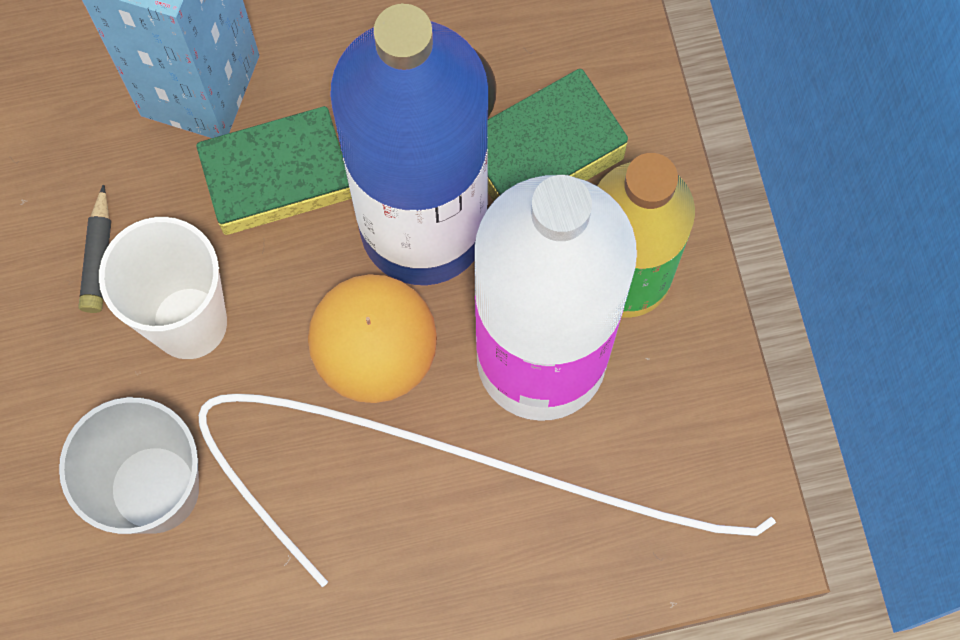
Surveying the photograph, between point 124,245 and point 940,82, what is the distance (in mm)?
638

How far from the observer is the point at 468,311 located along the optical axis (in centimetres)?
116.4

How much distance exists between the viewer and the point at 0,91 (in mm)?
1208

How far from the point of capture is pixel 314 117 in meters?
1.171

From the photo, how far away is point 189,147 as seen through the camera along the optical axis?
1196 mm

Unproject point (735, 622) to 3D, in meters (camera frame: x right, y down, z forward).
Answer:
(0.270, 0.320, 1.812)

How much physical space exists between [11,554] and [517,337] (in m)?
0.394

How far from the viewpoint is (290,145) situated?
3.824 ft

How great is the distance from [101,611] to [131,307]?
0.650 feet

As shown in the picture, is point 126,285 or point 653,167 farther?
point 126,285

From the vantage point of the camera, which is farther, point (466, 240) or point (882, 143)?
point (882, 143)

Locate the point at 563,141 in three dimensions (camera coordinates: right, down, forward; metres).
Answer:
(0.056, -0.121, 1.157)

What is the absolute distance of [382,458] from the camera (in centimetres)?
113.7

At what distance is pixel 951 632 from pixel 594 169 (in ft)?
2.870

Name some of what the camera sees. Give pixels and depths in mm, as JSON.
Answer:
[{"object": "marker", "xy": [94, 255], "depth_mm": 1159}, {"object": "sponge", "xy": [274, 170], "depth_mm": 1161}]

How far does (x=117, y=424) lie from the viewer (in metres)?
1.086

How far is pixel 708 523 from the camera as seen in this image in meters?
1.121
